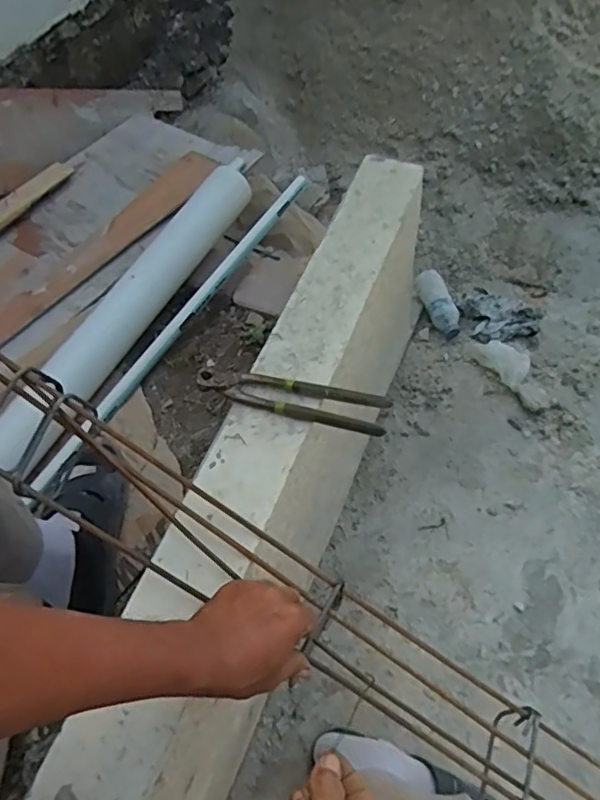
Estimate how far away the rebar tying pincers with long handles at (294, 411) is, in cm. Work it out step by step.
Endpoints: (200, 371), (386, 408)
Physical size ≈ 21.5 cm
Size in the image = √((386 - 200)² + (408 - 371)²) = 190 px
Focal length ≈ 600 px
Distance = focal length × physical size / size in the image = 600 × 21.5 / 190 = 67.9 cm
